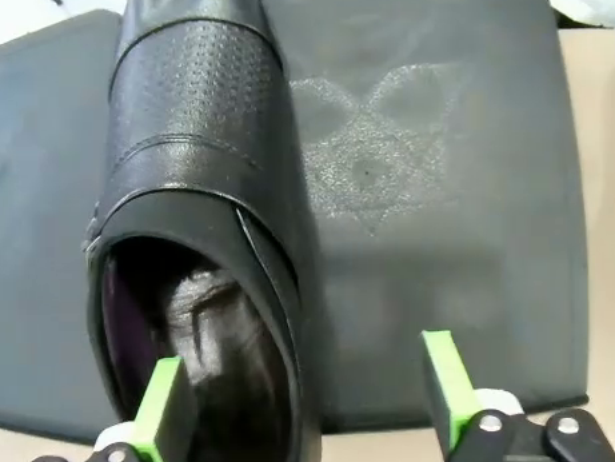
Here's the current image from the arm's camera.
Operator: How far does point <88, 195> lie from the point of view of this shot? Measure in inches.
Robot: 9.5 inches.
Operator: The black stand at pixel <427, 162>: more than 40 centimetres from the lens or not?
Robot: No.
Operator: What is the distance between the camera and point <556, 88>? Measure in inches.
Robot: 8.1 inches.
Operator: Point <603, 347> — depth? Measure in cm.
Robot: 26.5 centimetres.
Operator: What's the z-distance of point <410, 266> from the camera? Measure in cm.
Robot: 21.9 centimetres.
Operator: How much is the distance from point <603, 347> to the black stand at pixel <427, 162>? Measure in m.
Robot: 0.179 metres.
